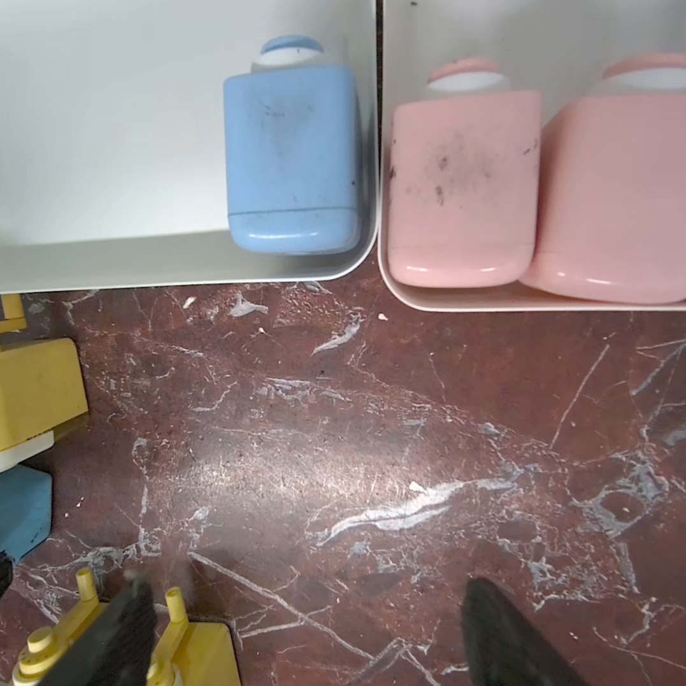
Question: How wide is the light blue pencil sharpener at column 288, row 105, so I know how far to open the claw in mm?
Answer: 53mm

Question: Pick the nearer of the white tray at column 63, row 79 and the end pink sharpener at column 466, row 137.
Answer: The end pink sharpener

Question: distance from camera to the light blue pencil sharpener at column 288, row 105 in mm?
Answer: 165mm

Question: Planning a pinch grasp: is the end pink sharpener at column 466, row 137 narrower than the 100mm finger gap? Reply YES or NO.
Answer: YES

